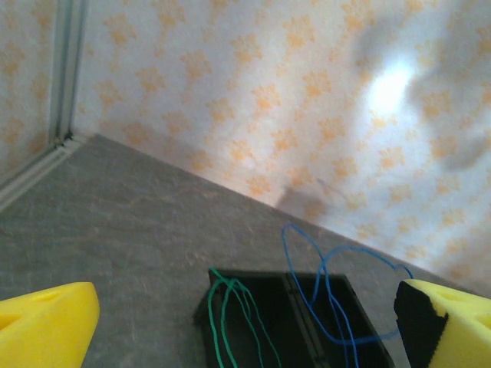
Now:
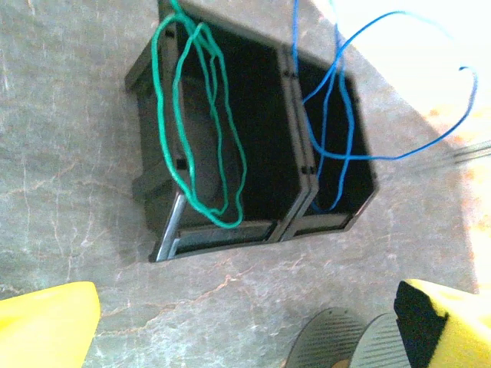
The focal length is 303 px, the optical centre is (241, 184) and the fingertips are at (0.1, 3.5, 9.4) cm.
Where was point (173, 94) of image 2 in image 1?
[221, 327]
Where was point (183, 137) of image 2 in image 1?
[231, 355]
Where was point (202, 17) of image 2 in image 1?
[232, 274]
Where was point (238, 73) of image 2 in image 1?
[261, 298]
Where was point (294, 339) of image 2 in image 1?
out of view
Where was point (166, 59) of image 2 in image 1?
[215, 306]
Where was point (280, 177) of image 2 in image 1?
out of view
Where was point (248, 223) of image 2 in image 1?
out of view
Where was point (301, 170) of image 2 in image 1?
[315, 361]
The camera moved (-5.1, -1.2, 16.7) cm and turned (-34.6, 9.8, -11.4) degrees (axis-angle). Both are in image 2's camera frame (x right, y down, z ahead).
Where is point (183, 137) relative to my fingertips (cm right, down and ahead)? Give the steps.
Match in image 1: (231, 355)
Lens distortion: small, but there's too little parallax to triangulate reliably
Estimated depth ≈ 18.4 cm
Right of the camera = (x - centre x) * depth / focal length = (183 - 241) * 18.4 / 303 = -3.5 cm
Down from the camera = (y - centre y) * depth / focal length = (137 - 184) * 18.4 / 303 = -2.9 cm
From the fingertips = (right, down, depth) - fingertips = (-3.5, -2.9, 18.4) - (0.1, 3.5, 9.4) = (-3.6, -6.4, 9.0) cm
Between the fingers? no
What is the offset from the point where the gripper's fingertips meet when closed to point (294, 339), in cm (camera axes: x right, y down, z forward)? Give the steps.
Match in image 1: out of view, so can't triangulate
Estimated depth ≈ 30.7 cm
Right of the camera = (x - centre x) * depth / focal length = (294 - 241) * 30.7 / 303 = 5.4 cm
Down from the camera = (y - centre y) * depth / focal length = (339 - 184) * 30.7 / 303 = 15.7 cm
From the fingertips = (right, down, depth) - fingertips = (5.4, 15.7, 30.7) - (0.1, 3.5, 9.4) = (5.3, 12.2, 21.3) cm
Between the fingers? no
